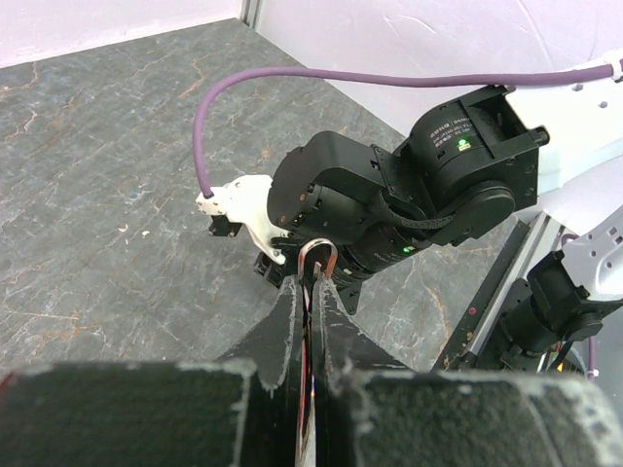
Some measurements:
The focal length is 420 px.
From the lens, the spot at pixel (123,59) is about 0.68 metres away.
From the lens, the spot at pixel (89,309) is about 0.42 metres away.
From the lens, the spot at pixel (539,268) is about 0.49 metres away.
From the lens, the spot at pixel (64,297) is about 0.42 metres away.
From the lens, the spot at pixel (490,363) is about 0.51 metres away.
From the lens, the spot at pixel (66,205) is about 0.48 metres away.
